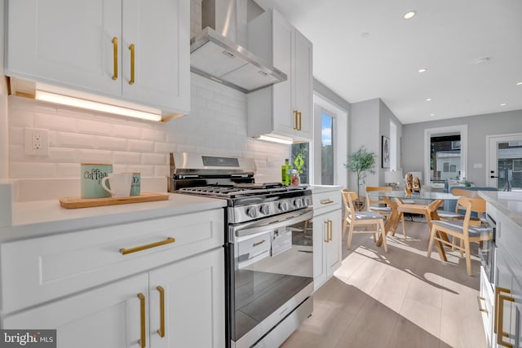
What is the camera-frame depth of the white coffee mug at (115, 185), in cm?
108.0
